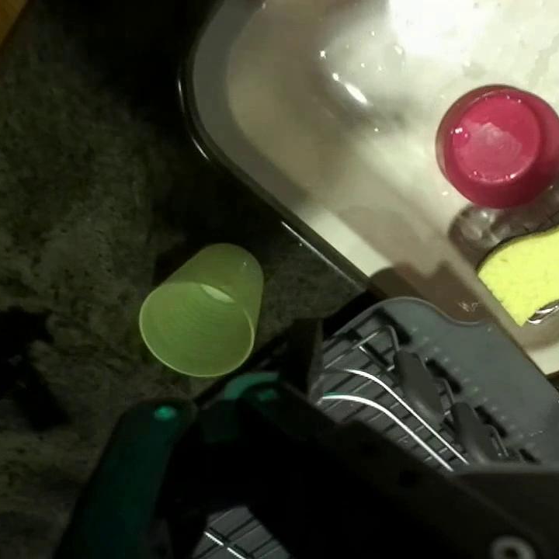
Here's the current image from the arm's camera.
Question: How far back from the lens is the dish rack near <524, 391> (centimeters)?
Answer: 46.1 cm

Question: Determine whether the yellow-green cup near <203, 311> is narrower than 22 cm. Write 1 for yes and 0 for no.
Answer: 1

Question: Along the viewing direction, how far away is the speckled stone counter near <74, 178> (centimeters)?
Answer: 41.8 cm

